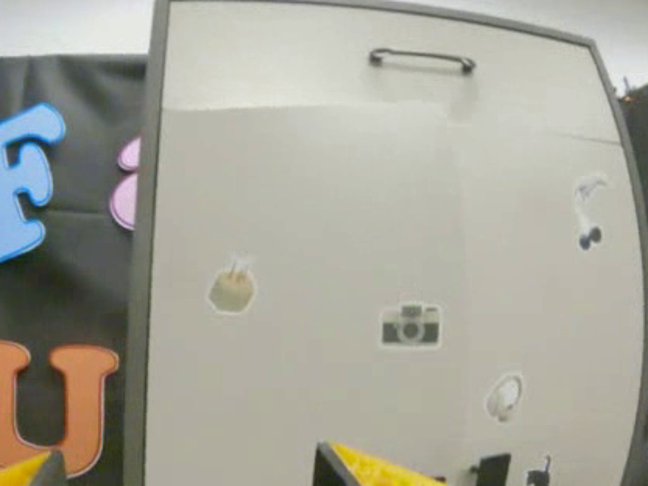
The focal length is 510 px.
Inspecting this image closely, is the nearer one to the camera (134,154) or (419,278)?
(419,278)

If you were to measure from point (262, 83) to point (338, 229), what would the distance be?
6.54 inches

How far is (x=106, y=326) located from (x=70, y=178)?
33.5cm

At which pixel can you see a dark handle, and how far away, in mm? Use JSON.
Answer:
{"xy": [422, 58], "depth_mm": 478}

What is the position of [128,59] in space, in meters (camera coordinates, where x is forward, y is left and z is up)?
(0.959, 0.408, 0.461)

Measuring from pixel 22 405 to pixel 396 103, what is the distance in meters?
0.832

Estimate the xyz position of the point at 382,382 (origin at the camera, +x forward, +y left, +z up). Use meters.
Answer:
(0.395, -0.052, -0.128)

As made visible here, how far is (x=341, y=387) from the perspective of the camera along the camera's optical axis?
38.7cm

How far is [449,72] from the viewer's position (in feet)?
1.577

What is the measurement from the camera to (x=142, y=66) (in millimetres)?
971

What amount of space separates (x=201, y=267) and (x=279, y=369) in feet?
0.367

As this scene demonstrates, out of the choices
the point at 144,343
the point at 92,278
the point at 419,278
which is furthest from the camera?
the point at 92,278

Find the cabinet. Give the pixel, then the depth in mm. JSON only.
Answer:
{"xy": [385, 351], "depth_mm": 400}

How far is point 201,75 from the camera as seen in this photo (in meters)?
0.419

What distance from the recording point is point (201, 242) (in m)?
0.389

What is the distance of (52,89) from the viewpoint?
34.93 inches

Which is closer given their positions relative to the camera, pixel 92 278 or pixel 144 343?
pixel 144 343

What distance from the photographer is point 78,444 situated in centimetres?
75.6

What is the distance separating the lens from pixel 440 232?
43.4 centimetres
